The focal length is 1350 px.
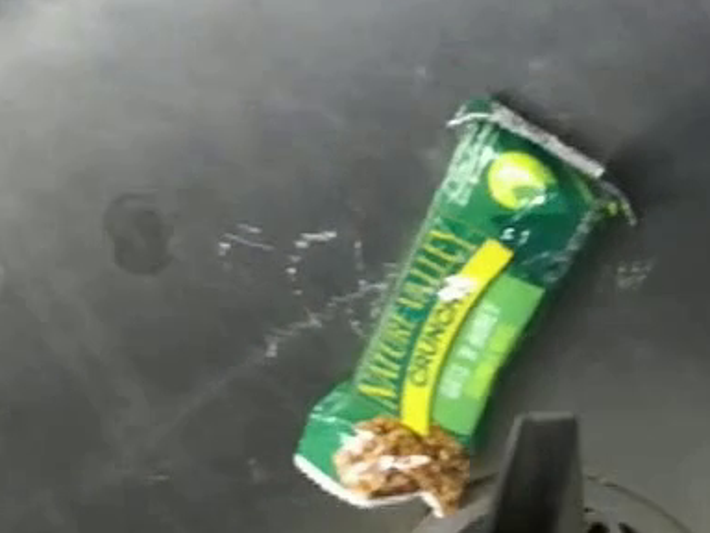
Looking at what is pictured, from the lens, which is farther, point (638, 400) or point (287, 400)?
point (287, 400)

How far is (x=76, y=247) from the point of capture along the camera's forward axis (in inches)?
16.66

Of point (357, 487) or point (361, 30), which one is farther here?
point (357, 487)

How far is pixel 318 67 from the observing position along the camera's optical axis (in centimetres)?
37.5

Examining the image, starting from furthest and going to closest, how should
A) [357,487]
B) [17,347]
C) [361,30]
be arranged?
[17,347] → [357,487] → [361,30]

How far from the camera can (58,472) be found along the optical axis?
458 mm

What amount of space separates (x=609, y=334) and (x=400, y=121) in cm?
8.2

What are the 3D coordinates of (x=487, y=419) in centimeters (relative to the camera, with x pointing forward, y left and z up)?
(38.8, -3.7, -4.4)

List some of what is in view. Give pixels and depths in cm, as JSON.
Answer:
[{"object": "candy bar", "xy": [455, 315], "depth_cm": 36.4}]

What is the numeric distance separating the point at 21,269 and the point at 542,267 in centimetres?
16.5

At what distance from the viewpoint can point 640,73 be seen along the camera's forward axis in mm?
345

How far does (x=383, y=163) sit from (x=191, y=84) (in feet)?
0.182

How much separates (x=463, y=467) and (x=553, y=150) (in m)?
0.102

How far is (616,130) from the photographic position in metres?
0.354

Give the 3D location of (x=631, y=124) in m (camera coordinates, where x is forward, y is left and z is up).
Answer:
(0.352, -0.072, 0.038)

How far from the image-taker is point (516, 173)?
0.344 meters

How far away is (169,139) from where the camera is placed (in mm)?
399

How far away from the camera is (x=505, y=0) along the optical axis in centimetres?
35.0
